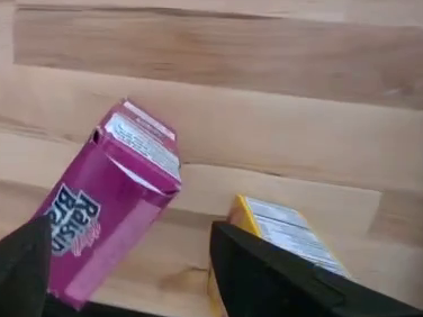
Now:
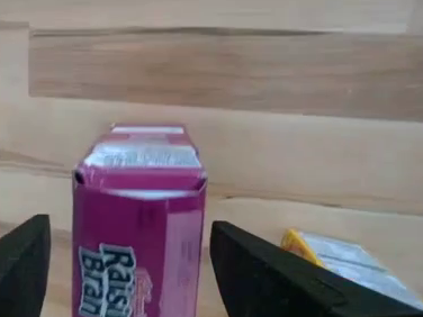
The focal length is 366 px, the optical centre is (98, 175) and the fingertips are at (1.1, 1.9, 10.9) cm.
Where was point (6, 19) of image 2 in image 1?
out of view
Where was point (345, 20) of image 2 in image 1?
[291, 7]
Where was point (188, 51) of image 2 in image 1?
[153, 29]
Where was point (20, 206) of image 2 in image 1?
[6, 163]
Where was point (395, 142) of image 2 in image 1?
[331, 119]
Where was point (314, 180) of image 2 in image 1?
[261, 151]
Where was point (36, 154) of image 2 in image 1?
[20, 118]
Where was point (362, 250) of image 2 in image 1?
[297, 214]
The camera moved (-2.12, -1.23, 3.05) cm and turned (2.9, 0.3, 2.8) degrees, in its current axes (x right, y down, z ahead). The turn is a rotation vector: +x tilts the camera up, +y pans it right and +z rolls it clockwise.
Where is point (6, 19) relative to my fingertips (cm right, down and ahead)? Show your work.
Match in image 1: out of view, so can't triangulate
Depth by eye ≈ 22.2 cm
Right of the camera = (x − centre x) × depth ÷ focal length = (6 − 98) × 22.2 ÷ 366 = -5.6 cm
Down from the camera = (y − centre y) × depth ÷ focal length = (19 − 175) × 22.2 ÷ 366 = -9.5 cm
From the fingertips = (right, down, depth) − fingertips = (-5.6, -9.5, 22.2) − (1.1, 1.9, 10.9) = (-6.7, -11.4, 11.3) cm
Between the fingers? no
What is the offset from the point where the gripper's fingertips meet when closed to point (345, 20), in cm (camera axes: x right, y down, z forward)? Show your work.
Match in image 1: (291, 7)
Lens distortion: small
Corrected for the turn = (291, 7) rotated by (-2.9, -0.3, -2.8) degrees = (277, 20)
Disparity in x = 277 − 345 = -68 px
Pixels from centre = 277 − 98 = 179 px
Depth = (focal length × move right − pixels from centre × move ahead) ÷ disparity = (366 × (-2.12) − 179 × 3.05) ÷ (-68) = (-775.92 − 545.95) ÷ (-68) = -1321.87 ÷ (-68) = 19.4 cm
Right of the camera ≈ 13.3 cm
Down from the camera ≈ -8.3 cm
From the fingertips = (right, down, depth) − fingertips = (13.3, -8.3, 19.4) − (1.1, 1.9, 10.9) = (12.2, -10.2, 8.5) cm
Between the fingers? no
